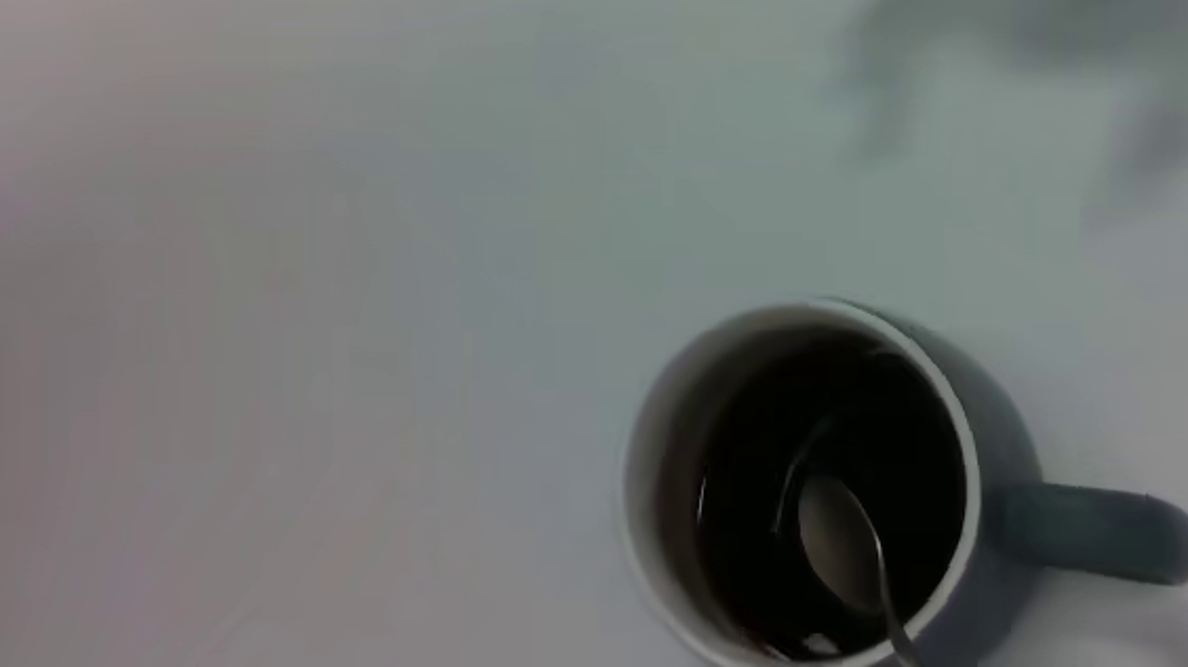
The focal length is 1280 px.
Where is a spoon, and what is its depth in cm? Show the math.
Location: (839, 539)
Edge pixels: (828, 585), (885, 565)
Span in pixels = sqrt((885 - 828)^2 + (585 - 565)^2) = 60 px
True span ≈ 1.5 cm
Depth = focal length * true span / span in pixels = 1280 * 1.5 / 60 = 32.0 cm
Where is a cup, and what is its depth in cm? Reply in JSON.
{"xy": [1022, 524], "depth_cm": 27.3}
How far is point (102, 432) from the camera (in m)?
0.419
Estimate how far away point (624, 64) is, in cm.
38.2
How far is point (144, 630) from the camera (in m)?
0.393
